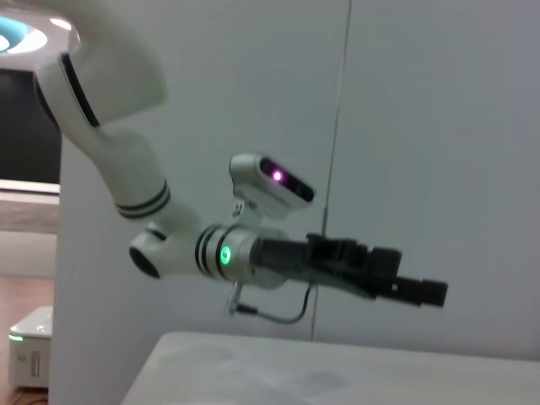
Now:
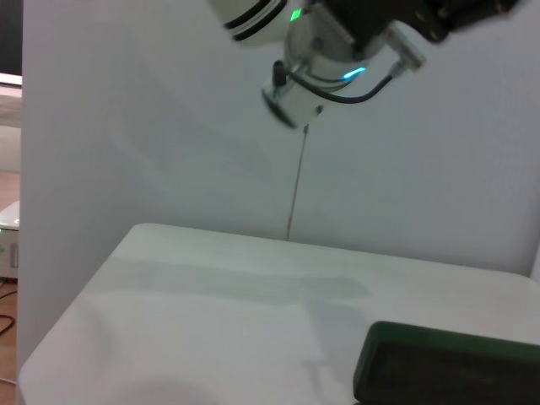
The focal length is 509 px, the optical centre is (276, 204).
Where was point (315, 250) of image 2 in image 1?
[341, 349]
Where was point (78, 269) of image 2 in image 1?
[108, 381]
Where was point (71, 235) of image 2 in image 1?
[101, 347]
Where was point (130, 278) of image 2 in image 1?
[163, 391]
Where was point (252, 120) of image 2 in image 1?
[272, 225]
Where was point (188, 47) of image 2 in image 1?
[211, 165]
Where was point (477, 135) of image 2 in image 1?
[488, 228]
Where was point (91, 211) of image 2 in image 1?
[121, 321]
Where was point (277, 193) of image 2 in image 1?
[299, 294]
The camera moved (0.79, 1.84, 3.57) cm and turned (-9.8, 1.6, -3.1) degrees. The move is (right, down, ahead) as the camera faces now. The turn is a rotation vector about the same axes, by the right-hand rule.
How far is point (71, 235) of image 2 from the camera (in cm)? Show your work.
Same point in image 1: (101, 347)
Lens distortion: small
Without the rotation = (101, 347) rotated by (9.8, -1.6, 3.1) degrees = (86, 248)
Parallax in x = 86 − 71 = 15 px
Pixels from centre = 86 − 276 = -190 px
Depth = (focal length × move right − pixels from centre × move ahead) ÷ parallax = (509 × 0.79 − (-190) × 3.57) ÷ 15 = (402.11 − (-678.3)) ÷ 15 = 1080.41 ÷ 15 = 72.0 cm
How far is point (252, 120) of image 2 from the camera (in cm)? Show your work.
Same point in image 1: (272, 225)
Lens distortion: small
Without the rotation = (272, 225) rotated by (9.8, -1.6, 3.1) degrees = (259, 137)
Parallax in y = 137 − 120 = 17 px
Pixels from centre = 137 − 204 = -67 px
Depth = (focal length × move down − pixels from centre × move ahead) ÷ parallax = (509 × 1.84 − (-67) × 3.57) ÷ 17 = (936.56 − (-239.19)) ÷ 17 = 1175.75 ÷ 17 = 69.2 cm
